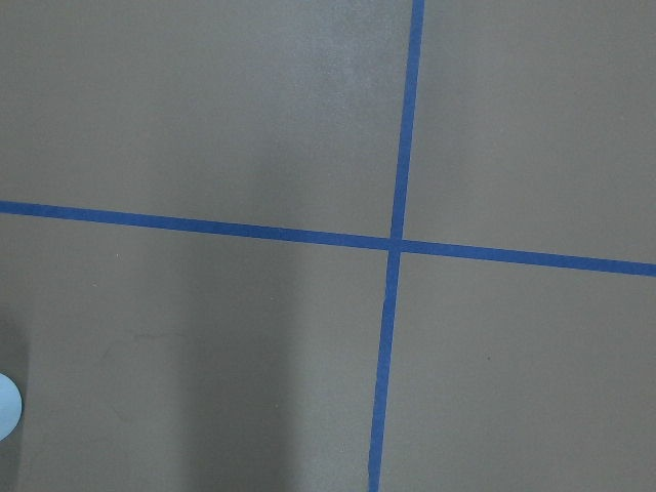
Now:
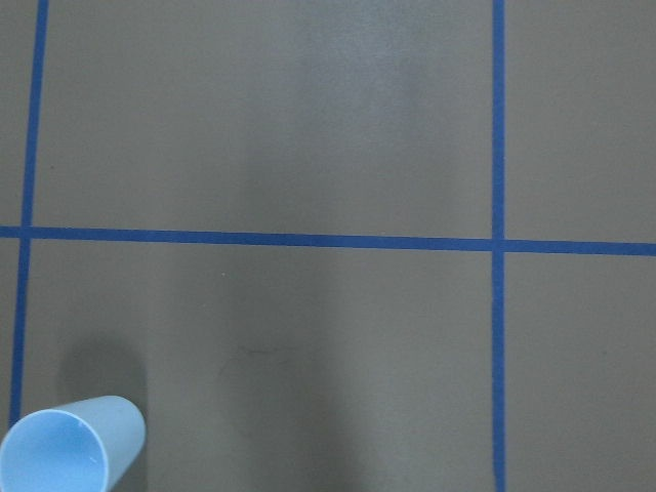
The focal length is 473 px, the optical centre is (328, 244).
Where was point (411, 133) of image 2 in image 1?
[320, 127]
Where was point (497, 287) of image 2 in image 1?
[391, 287]
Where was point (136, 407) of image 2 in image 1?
[14, 383]
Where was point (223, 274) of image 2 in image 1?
[117, 253]
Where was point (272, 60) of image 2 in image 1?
[186, 41]
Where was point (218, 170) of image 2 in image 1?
[121, 147]
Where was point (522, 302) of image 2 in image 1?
[414, 304]
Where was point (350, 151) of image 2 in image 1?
[257, 139]
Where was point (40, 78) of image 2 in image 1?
out of view
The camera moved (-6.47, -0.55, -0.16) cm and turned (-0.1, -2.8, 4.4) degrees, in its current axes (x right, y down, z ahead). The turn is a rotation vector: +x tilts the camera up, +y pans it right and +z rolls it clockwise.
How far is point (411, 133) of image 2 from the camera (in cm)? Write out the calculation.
Same point in image 1: (320, 127)
Lens distortion: small
Corrected for the turn = (320, 127) rotated by (0.1, 2.8, -4.4) degrees = (334, 126)
Parallax in x = 334 - 411 = -77 px
Pixels from centre = 334 - 328 = 6 px
Depth = (focal length · move right - pixels from centre · move ahead) / parallax = (473 · (-6.47) - 6 · (-0.16)) / (-77) = (-3060.31 - (-0.96)) / (-77) = -3059.35 / (-77) = 39.7 cm
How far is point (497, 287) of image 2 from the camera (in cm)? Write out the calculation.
Same point in image 1: (391, 287)
Lens distortion: small
Corrected for the turn = (391, 287) rotated by (0.1, 2.8, -4.4) degrees = (418, 281)
Parallax in x = 418 - 497 = -79 px
Pixels from centre = 418 - 328 = 90 px
Depth = (focal length · move right - pixels from centre · move ahead) / parallax = (473 · (-6.47) - 90 · (-0.16)) / (-79) = (-3060.31 - (-14.4)) / (-79) = -3045.91 / (-79) = 38.6 cm
